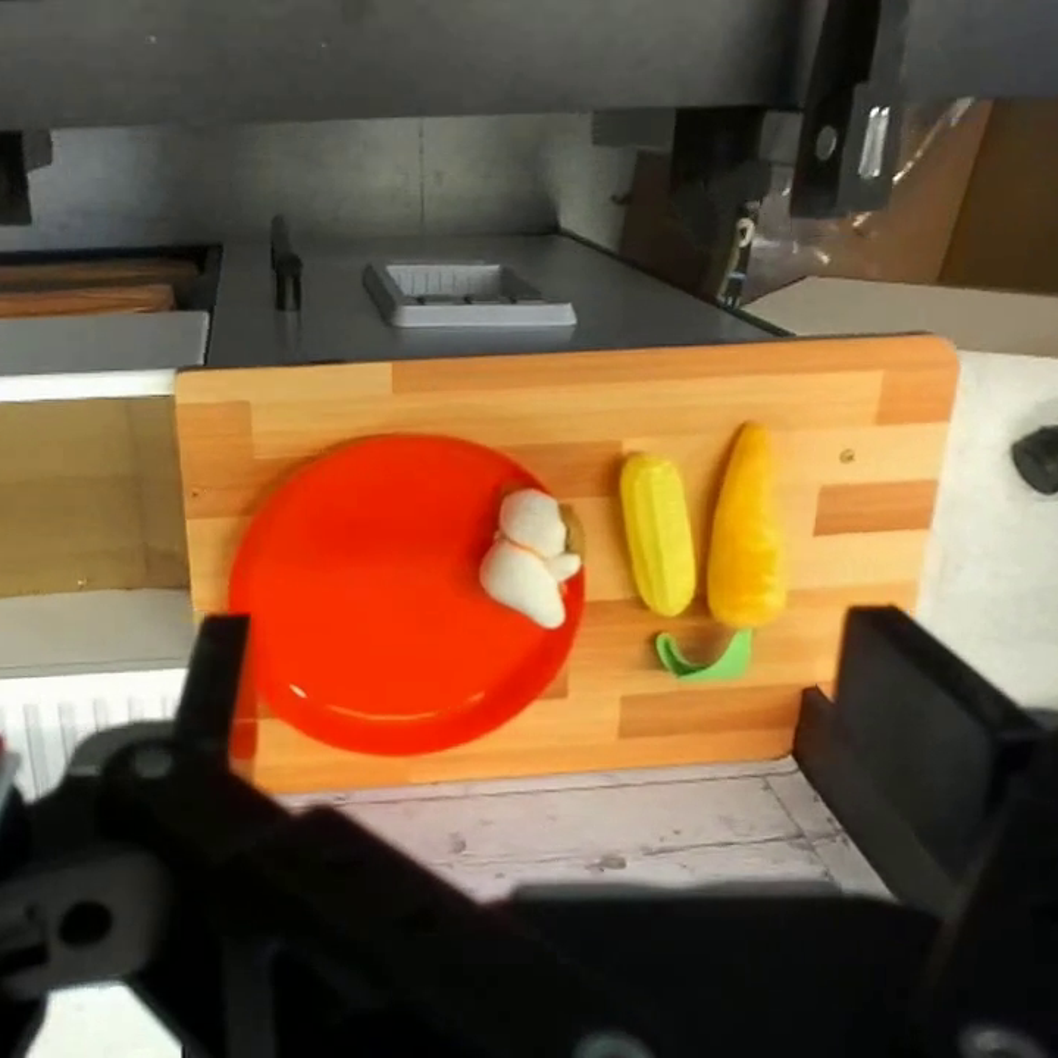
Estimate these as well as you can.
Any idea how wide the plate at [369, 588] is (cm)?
18.9 cm
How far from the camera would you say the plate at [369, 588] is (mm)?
565 mm
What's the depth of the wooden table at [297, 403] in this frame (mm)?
532 mm
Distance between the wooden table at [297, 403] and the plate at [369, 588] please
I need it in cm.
10.5 cm
